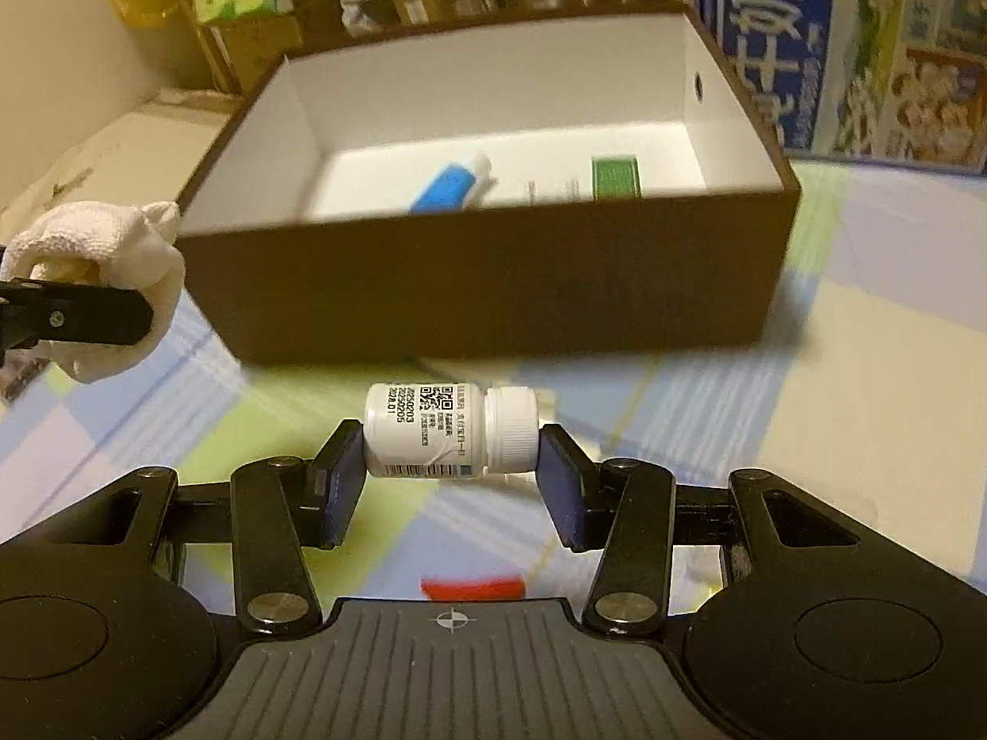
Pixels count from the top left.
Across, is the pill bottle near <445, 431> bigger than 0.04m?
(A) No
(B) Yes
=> A
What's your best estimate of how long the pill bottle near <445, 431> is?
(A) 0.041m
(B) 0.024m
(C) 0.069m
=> A
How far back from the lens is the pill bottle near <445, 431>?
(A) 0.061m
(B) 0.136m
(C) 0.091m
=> B
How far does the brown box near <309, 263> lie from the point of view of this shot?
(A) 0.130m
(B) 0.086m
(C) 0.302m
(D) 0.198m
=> C
